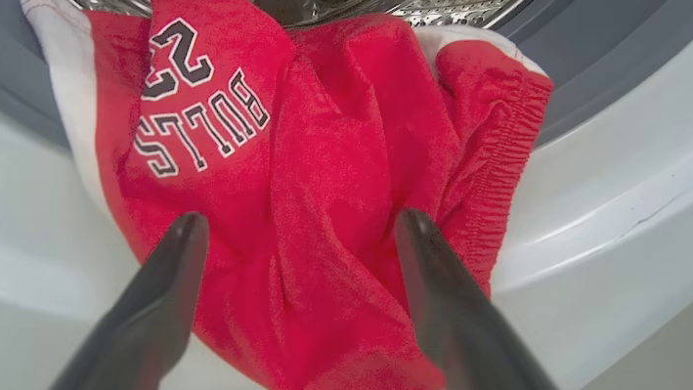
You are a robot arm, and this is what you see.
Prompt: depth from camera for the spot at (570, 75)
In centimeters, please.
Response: 19.4

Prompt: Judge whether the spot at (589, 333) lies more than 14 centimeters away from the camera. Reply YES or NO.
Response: YES

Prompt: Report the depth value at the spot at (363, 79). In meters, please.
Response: 0.175

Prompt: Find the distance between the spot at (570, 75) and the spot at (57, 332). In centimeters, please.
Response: 25.3

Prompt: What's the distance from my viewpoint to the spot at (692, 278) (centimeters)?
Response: 29.3

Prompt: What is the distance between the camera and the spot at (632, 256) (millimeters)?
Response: 261

